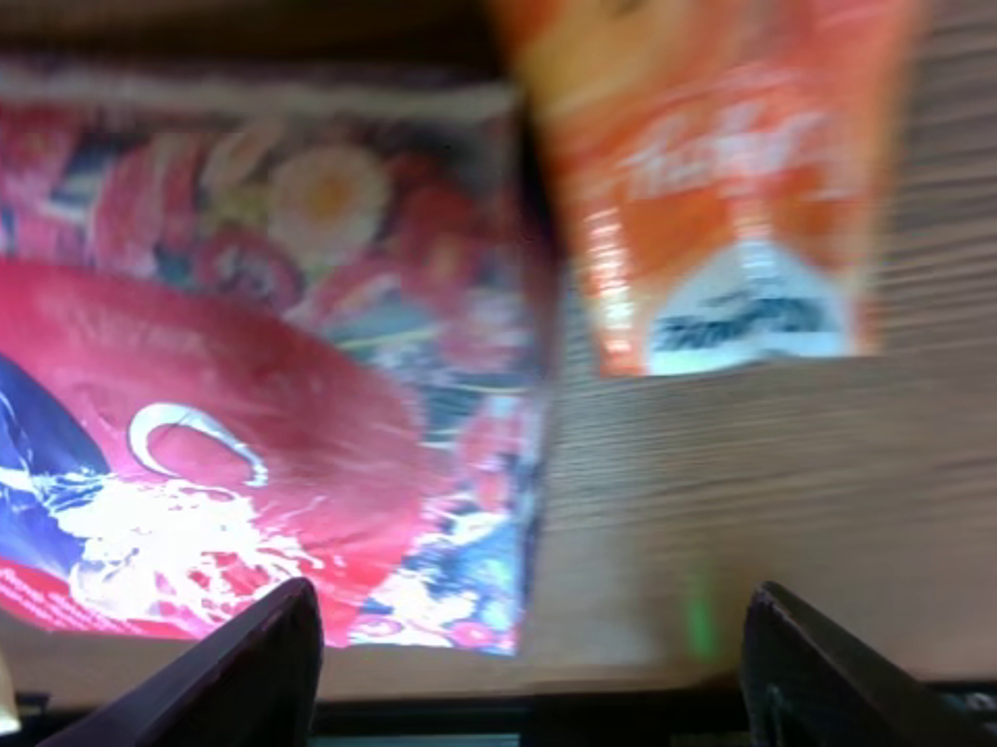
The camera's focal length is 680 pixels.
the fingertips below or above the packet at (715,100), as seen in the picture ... below
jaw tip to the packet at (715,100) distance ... 7 cm
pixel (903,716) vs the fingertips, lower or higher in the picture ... lower
